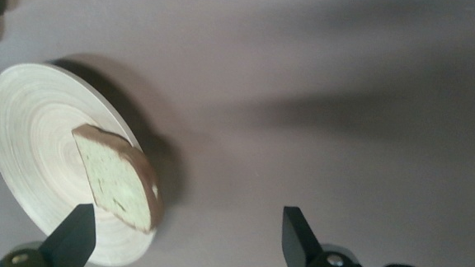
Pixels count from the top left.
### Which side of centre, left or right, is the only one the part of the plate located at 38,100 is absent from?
right

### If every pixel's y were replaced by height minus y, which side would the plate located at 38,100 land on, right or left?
left

